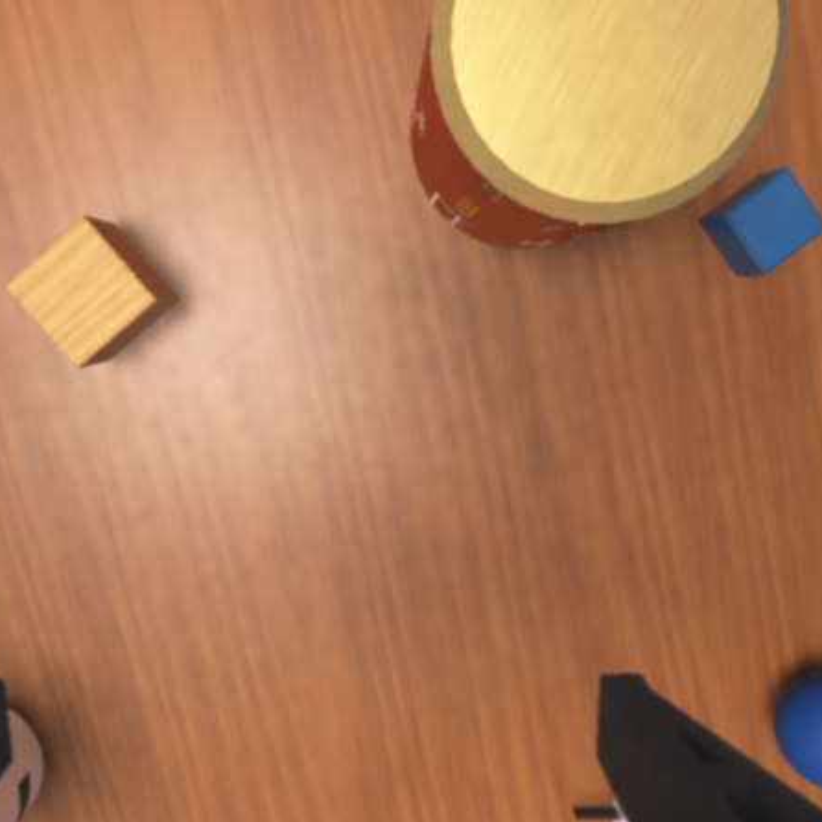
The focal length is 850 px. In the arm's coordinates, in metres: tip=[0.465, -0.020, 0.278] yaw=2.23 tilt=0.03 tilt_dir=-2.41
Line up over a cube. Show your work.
Cube: pixel (93, 292)
Where the gripper would land: (347, 453)
Offset right in the picture ~ -0.076 m
Offset up in the picture ~ 0.057 m
Picture right, in the arm's axes = (cos(yaw), sin(yaw)) = (cos(2.23), sin(2.23)) = (-0.612, 0.790)
Picture up, in the arm's axes = (-sin(yaw), cos(yaw)) = (-0.790, -0.612)
Move = offset right * picture right + offset up * picture up = -0.076 * (-0.612, 0.790) + 0.057 * (-0.790, -0.612) = (0.001, -0.095) m
Goal = tip + move = (0.465, -0.020) + (0.001, -0.095) = (0.466, -0.115) m
Distance to move = sqrt(0.001**2 + (-0.095)**2) = 0.095 m
Lined up before moving (within 0.02 m)? 0.095 >= 0.02, so no
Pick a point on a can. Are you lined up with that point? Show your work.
Can: pixel (587, 109)
Where the gripper would land: (347, 453)
Offset right in the picture ~ 0.054 m
Offset up in the picture ~ 0.092 m
Picture right, in the arm's axes = (cos(yaw), sin(yaw)) = (cos(2.23), sin(2.23)) = (-0.612, 0.790)
Picture up, in the arm's axes = (-sin(yaw), cos(yaw)) = (-0.790, -0.612)
Move = offset right * picture right + offset up * picture up = 0.054 * (-0.612, 0.790) + 0.092 * (-0.790, -0.612) = (-0.106, -0.014) m
Goal = tip + move = (0.465, -0.020) + (-0.106, -0.014) = (0.359, -0.034) m
Distance to move = sqrt((-0.106)**2 + (-0.014)**2) = 0.107 m
Lined up (within 0.02 m)? 0.107 >= 0.02, so no
